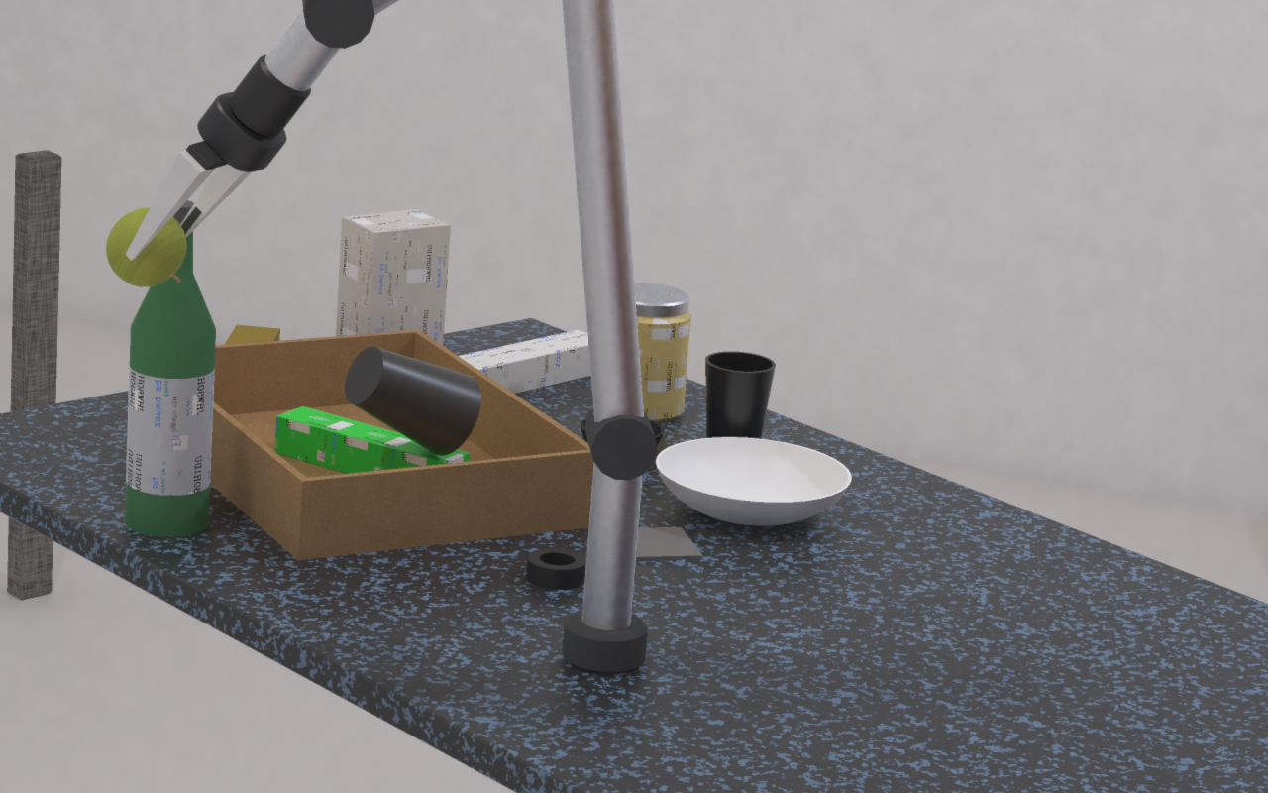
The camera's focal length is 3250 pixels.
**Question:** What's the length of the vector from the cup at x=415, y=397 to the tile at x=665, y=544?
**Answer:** Approximately 0.9 ft.

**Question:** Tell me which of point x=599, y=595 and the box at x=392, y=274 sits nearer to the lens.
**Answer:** Point x=599, y=595.

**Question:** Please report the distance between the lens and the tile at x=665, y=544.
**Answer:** Approximately 9.9 ft.

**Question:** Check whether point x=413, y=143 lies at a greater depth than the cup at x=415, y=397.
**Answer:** Yes.

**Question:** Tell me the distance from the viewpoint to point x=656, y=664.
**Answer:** Approximately 9.0 ft.

